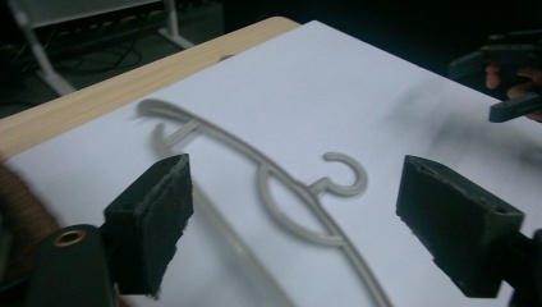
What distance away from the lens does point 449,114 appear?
0.448 meters

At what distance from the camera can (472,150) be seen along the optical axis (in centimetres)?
39.8

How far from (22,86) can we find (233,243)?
1.706 m

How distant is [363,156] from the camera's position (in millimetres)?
360

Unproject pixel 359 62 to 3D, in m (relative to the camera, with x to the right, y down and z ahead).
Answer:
(0.168, -0.174, 0.524)

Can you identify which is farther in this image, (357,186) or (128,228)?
(357,186)

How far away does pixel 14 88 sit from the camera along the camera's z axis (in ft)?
4.480

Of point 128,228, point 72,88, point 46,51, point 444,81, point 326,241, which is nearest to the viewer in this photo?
point 128,228

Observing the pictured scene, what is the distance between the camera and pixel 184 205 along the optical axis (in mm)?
91

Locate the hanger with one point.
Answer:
(281, 192)

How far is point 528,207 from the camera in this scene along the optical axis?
0.339m

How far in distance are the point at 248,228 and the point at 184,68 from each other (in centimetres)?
33.1

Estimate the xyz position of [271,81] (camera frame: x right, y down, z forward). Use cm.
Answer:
(0.1, -11.7, 44.8)

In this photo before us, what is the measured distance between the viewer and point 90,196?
0.892 ft

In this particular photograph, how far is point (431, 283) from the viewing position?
260mm

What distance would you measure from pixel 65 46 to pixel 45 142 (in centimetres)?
178.9

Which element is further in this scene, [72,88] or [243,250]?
[72,88]

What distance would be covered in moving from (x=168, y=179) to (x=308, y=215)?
0.229 m
